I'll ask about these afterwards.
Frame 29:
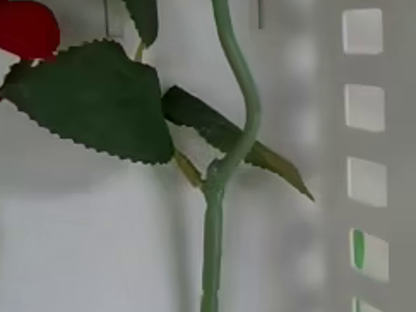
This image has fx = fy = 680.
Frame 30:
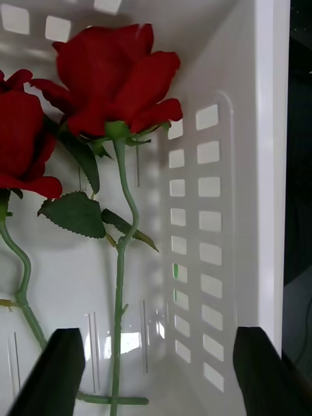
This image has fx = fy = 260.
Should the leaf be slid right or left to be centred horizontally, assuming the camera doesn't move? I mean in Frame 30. Right
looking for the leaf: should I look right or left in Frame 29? Left
